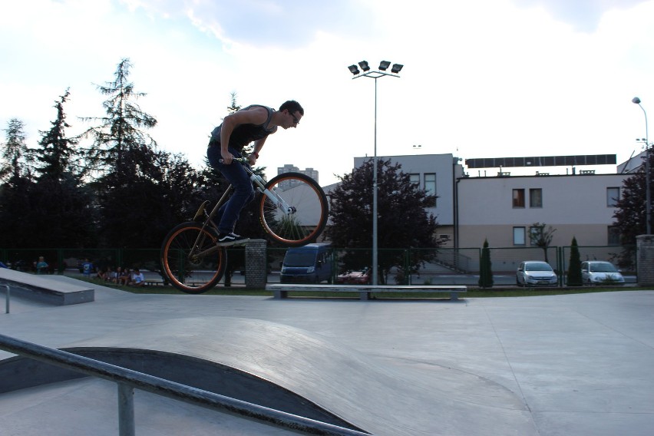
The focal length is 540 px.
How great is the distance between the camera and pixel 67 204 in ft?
111

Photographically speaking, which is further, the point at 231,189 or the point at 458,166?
the point at 458,166

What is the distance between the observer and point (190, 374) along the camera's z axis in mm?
4828

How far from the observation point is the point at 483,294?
80.1ft

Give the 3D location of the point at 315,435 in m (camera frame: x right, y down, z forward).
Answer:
(-0.05, 0.98, 2.45)

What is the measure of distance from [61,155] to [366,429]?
48.9 m

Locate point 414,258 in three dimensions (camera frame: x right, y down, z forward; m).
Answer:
(4.29, 1.98, 26.70)

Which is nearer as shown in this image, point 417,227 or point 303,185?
point 303,185

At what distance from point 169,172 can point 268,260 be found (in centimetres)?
1599

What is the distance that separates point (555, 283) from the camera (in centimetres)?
2650

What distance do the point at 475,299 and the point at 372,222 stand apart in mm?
7727

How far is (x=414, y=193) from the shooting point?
1117 inches

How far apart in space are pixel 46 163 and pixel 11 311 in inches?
1430

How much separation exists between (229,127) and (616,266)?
89.7 feet

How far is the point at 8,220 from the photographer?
32.6m

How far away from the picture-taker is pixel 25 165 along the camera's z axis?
4678cm

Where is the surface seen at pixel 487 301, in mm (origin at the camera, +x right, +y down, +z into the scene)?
(5858, 3034, 19750)

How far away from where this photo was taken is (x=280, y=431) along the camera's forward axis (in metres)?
4.42

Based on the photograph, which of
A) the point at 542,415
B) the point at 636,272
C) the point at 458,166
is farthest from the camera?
the point at 458,166

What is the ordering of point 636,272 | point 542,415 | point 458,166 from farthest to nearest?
point 458,166 > point 636,272 > point 542,415

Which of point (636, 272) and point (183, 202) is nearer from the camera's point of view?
point (183, 202)

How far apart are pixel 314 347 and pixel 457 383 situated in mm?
2251

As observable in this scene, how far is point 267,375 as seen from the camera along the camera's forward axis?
481 cm
